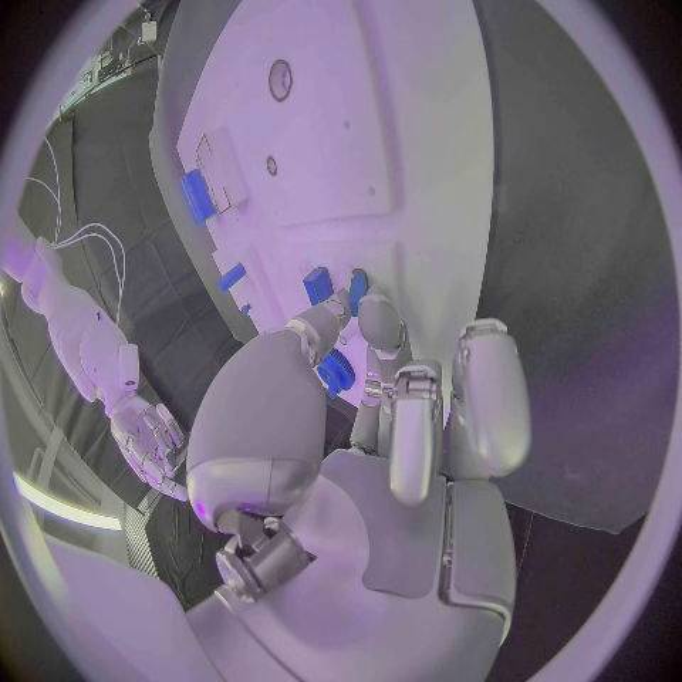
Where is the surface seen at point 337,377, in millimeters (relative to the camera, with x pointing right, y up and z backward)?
(-8, -33, -226)

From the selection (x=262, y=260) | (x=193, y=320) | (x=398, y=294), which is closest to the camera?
(x=398, y=294)

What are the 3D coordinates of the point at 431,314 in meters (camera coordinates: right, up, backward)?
(0.058, 0.015, -0.121)

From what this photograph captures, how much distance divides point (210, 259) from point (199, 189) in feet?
0.707

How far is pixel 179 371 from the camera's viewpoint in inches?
39.30

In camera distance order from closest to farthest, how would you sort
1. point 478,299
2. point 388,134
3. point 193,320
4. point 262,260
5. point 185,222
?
point 388,134
point 478,299
point 262,260
point 185,222
point 193,320

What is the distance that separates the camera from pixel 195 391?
3.680 feet

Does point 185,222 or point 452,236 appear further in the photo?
point 185,222

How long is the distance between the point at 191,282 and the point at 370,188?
1304mm

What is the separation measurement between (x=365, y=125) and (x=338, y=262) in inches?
3.01

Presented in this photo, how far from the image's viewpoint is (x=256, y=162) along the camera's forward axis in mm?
126

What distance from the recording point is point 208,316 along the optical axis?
3.669 ft

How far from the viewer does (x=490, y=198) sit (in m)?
0.064

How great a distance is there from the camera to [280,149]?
105 millimetres

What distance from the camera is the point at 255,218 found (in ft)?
0.579

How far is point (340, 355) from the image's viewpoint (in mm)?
223

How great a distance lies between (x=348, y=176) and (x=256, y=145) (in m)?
0.093

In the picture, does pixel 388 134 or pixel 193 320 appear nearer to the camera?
pixel 388 134

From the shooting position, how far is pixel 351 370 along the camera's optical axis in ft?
0.737

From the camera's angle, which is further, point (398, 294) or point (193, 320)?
point (193, 320)

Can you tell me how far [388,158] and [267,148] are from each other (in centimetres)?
9.7

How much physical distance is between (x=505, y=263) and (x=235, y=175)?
23.0 centimetres

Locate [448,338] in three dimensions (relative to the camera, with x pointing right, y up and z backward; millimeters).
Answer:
(73, 2, -123)
